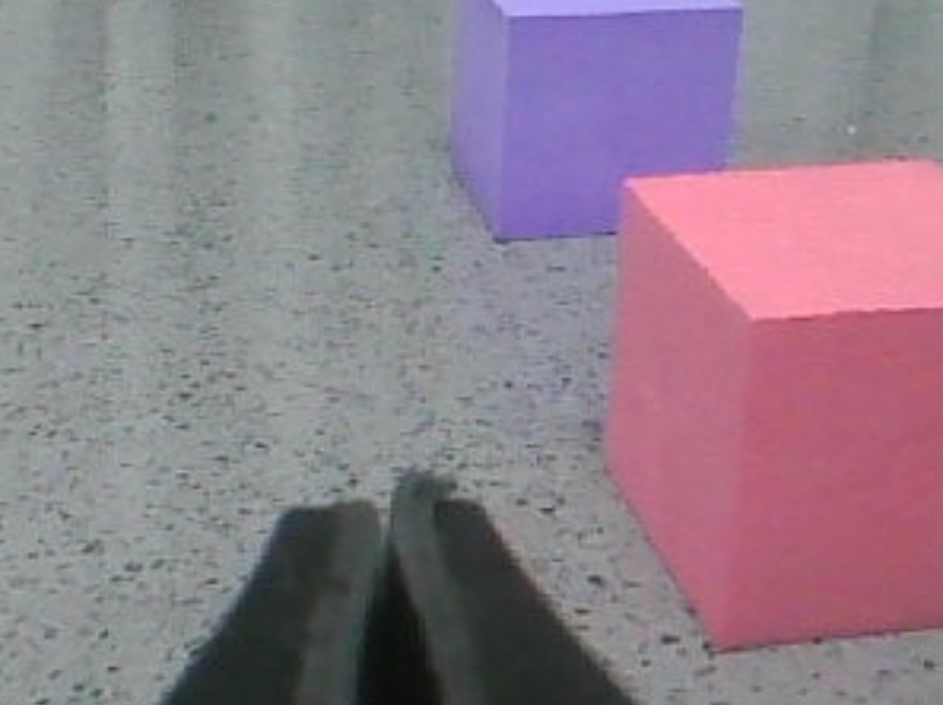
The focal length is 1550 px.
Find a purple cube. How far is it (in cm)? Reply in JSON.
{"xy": [595, 87], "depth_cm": 38.9}
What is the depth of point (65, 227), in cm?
41.1
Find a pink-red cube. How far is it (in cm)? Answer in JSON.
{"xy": [858, 392], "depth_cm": 23.5}
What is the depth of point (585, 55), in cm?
38.5
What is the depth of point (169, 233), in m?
0.406
